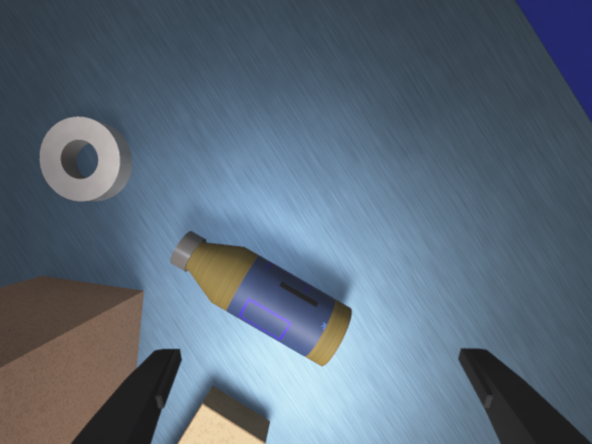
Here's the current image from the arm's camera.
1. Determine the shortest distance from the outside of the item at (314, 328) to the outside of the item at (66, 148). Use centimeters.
8
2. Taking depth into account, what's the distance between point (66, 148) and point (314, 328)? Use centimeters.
25
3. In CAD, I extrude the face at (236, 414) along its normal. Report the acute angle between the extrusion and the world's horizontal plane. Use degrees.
0
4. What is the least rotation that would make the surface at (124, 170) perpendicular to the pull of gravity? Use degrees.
90
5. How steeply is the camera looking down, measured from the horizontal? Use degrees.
85
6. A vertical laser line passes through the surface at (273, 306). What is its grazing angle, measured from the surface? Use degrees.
81
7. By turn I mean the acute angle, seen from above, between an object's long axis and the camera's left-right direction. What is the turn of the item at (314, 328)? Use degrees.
30
